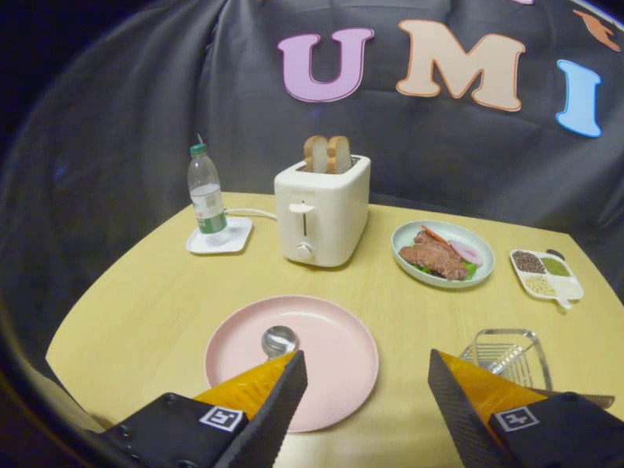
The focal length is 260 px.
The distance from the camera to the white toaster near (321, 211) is 38.8 cm.
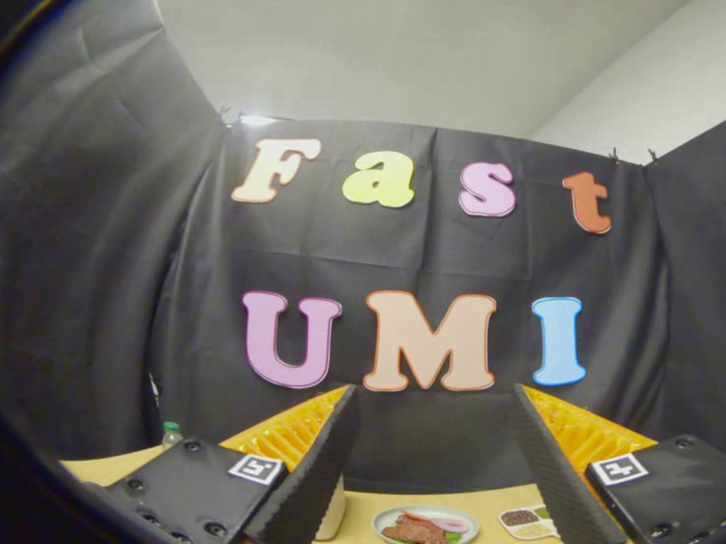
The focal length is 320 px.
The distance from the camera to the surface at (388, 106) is 215.3 cm.
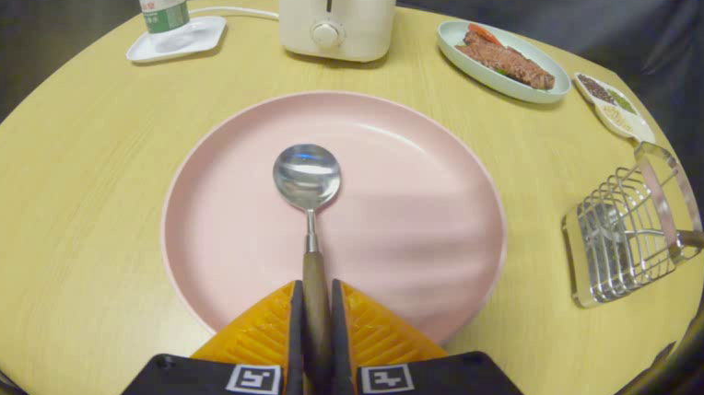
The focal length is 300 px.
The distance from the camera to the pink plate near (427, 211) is 20.9 cm.
